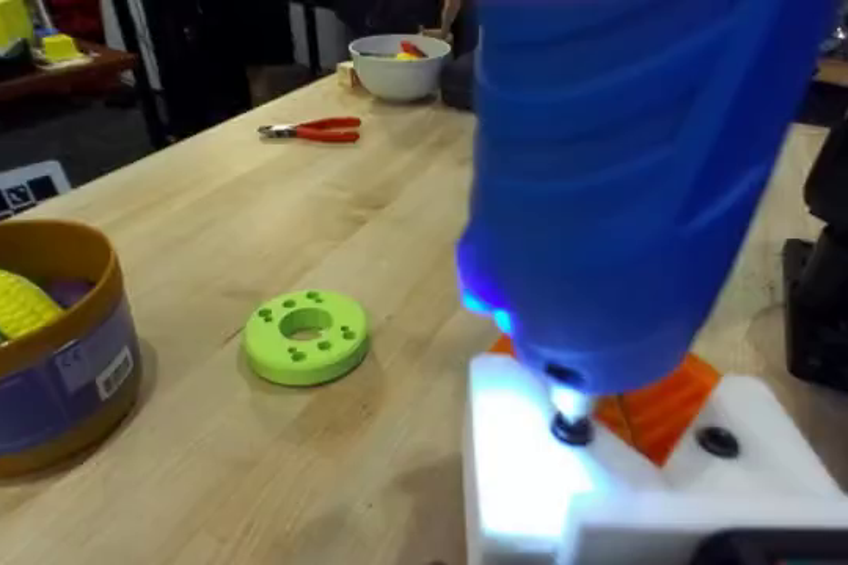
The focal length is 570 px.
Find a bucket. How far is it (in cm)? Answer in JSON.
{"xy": [32, 353], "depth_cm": 28.6}
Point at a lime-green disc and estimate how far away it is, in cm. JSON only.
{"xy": [307, 333], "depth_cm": 42.8}
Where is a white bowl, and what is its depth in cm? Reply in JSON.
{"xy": [401, 66], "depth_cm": 80.9}
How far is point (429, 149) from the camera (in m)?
0.728
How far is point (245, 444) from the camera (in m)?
0.350
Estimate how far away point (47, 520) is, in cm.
30.7
